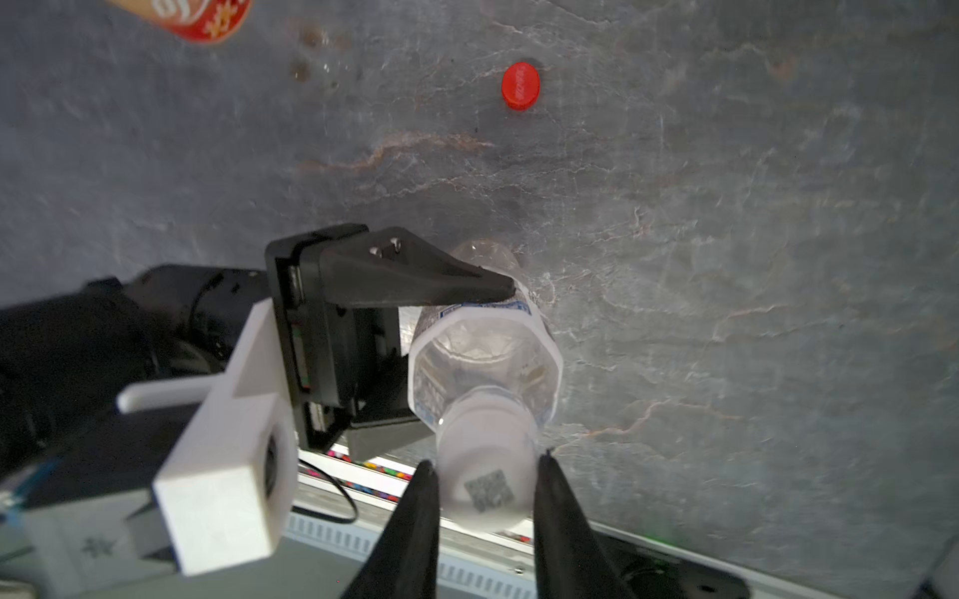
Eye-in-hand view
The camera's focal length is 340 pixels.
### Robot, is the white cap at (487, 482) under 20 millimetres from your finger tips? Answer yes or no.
Yes.

